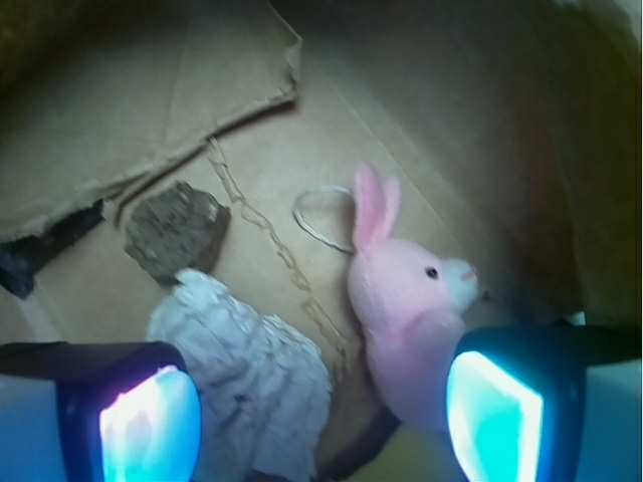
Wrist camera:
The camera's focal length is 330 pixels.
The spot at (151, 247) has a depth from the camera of 4 in.
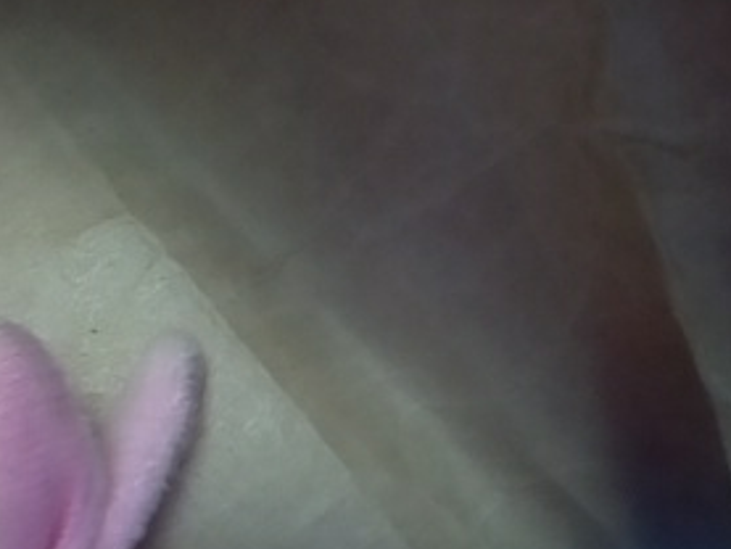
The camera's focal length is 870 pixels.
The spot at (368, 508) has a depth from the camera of 5 in.
